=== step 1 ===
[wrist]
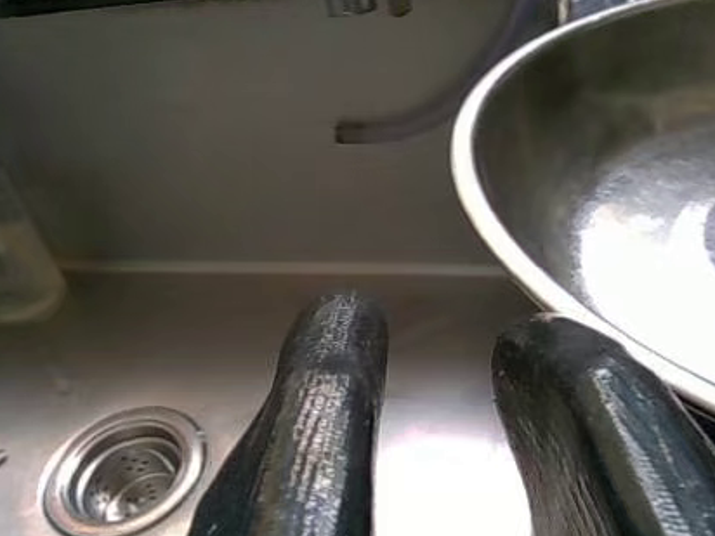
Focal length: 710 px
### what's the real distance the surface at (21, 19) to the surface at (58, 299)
8.9 in

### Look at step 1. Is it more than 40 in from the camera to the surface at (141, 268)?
no

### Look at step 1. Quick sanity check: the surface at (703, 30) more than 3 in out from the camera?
yes

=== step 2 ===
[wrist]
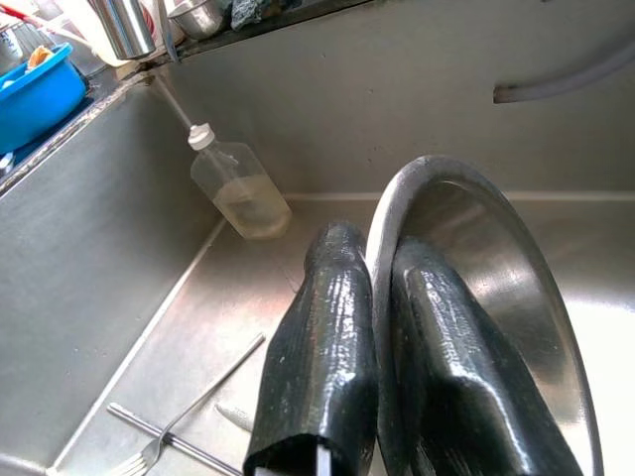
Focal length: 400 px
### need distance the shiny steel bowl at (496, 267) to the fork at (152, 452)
15.2 in

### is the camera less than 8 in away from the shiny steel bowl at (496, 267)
yes

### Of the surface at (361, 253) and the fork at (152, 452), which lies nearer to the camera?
the surface at (361, 253)

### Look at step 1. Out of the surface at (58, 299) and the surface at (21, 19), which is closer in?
the surface at (21, 19)

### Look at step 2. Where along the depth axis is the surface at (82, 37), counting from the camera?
21.2 in

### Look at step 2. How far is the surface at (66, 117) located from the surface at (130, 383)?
12.1 in

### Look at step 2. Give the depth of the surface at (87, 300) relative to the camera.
17.1 in

